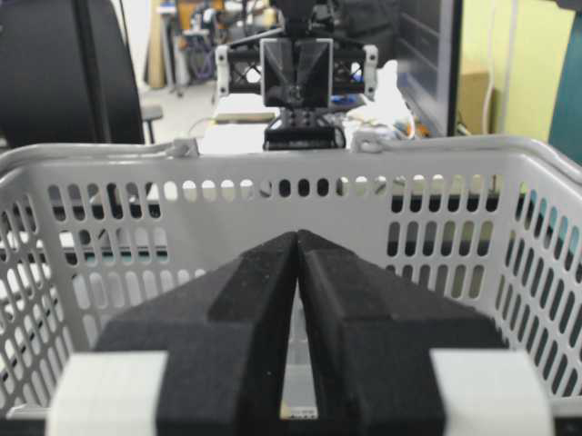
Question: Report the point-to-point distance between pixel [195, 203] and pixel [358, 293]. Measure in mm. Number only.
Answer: 342

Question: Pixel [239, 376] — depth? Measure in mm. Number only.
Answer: 77

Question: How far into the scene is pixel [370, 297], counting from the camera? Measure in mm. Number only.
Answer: 97

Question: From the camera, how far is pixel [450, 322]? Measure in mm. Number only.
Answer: 84

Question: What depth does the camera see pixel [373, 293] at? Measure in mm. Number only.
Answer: 99

